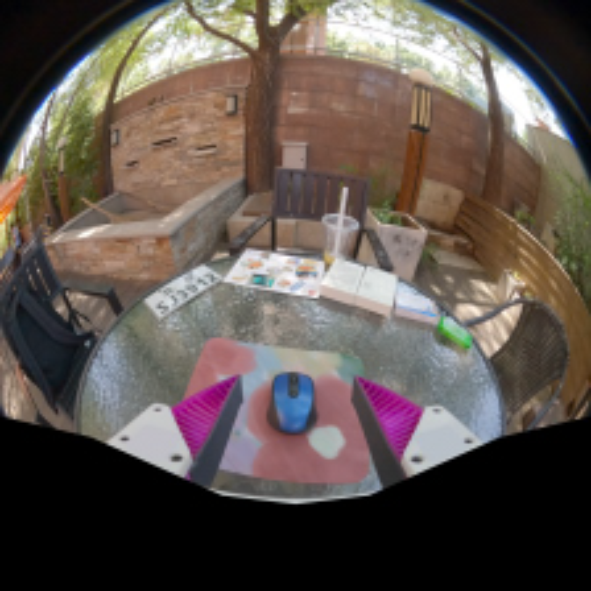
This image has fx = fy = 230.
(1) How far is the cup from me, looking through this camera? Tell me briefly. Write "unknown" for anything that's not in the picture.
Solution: I'd say 0.51 meters.
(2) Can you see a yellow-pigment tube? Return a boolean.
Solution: false
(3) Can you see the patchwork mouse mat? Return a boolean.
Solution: true
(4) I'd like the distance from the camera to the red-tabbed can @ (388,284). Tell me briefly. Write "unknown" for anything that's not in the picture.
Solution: unknown
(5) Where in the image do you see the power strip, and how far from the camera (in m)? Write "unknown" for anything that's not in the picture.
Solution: unknown
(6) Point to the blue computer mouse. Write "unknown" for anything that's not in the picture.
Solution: (291,402)
